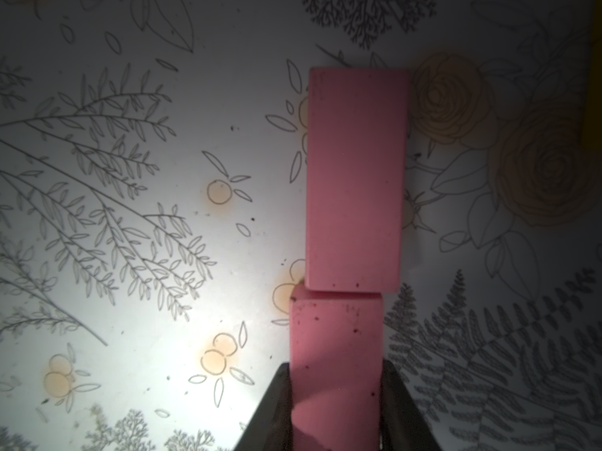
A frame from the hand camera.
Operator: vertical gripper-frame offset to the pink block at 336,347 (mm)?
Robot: Up: 20 mm.
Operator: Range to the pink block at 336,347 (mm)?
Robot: Roughly 82 mm.
